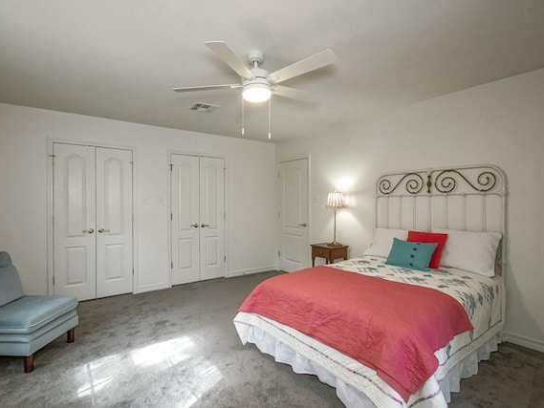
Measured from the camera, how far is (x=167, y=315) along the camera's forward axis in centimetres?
346

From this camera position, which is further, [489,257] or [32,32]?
[489,257]

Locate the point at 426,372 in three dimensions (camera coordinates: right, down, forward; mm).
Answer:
(846, 922, 1623)

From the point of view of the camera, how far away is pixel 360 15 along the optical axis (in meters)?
1.87

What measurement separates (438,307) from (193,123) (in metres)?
3.77

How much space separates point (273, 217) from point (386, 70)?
141 inches

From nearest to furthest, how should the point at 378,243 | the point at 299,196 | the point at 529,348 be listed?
the point at 529,348 → the point at 378,243 → the point at 299,196

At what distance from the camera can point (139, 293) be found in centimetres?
427

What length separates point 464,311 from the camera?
215 centimetres

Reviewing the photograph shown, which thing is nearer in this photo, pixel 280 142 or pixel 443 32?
pixel 443 32

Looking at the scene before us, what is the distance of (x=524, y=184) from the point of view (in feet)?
9.20

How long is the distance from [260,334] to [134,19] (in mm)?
2610

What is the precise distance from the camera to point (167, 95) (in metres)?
3.17

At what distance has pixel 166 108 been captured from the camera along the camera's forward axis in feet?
11.9

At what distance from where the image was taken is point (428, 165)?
11.5ft

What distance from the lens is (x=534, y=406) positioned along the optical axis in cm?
196

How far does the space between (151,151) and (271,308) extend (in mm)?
3166

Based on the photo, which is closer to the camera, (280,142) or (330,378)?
(330,378)

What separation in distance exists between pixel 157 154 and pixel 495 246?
4406mm

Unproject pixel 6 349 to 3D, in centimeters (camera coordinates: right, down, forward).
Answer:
(-208, 114, 225)

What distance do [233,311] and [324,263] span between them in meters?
1.76

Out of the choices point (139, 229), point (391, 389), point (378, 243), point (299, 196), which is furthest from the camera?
point (299, 196)

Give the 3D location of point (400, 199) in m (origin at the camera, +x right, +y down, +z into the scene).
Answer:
(1.62, -0.06, 3.75)
